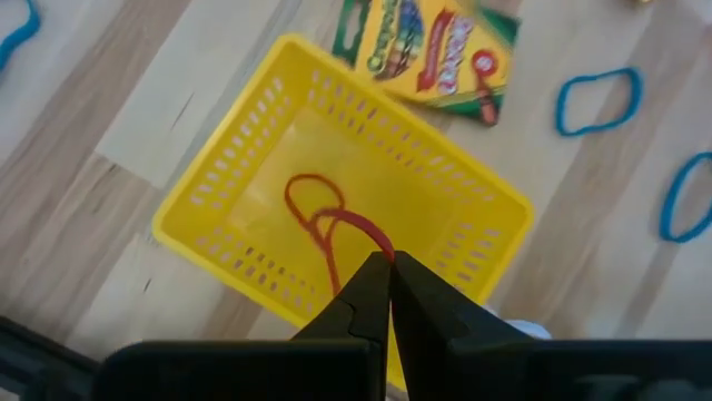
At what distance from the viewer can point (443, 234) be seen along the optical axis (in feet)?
0.76

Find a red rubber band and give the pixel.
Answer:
(323, 216)

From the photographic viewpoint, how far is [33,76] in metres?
0.20

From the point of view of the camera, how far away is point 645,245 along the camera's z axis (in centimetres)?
25.6

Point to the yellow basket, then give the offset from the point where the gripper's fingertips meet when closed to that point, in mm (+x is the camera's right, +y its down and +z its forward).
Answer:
[223,178], offset (-79, -32, 75)

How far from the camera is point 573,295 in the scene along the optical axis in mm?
248

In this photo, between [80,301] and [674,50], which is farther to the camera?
[674,50]

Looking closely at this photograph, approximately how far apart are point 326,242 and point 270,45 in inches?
4.93

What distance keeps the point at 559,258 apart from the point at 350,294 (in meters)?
0.22

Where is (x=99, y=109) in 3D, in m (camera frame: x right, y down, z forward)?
(-0.150, -0.055, 0.207)

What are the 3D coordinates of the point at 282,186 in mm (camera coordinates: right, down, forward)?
(-46, -10, 218)

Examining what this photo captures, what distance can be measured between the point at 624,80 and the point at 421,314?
276 millimetres

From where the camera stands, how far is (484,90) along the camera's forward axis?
22.8cm

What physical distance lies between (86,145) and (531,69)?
0.928 ft

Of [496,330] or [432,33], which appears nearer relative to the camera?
[496,330]

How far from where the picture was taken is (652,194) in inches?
10.09

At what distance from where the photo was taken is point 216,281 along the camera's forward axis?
0.709ft

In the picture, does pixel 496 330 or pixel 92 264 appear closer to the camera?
pixel 496 330

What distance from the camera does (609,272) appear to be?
25.2cm
